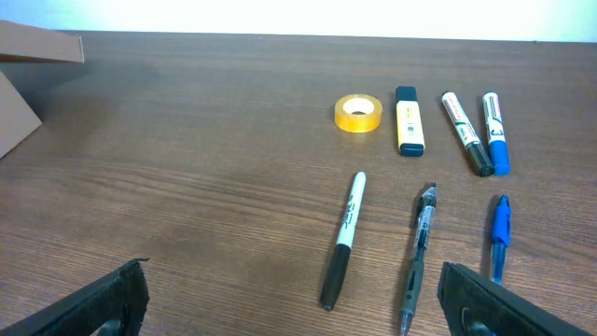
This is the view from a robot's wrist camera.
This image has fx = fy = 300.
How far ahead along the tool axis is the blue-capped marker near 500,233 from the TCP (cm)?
12.1 cm
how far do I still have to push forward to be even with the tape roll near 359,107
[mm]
288 mm
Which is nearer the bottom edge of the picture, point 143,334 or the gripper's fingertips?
point 143,334
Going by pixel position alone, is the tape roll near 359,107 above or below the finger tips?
above
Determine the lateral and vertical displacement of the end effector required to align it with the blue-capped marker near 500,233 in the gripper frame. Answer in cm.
right 15.9 cm and down 7.4 cm
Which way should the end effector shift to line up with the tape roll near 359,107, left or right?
right
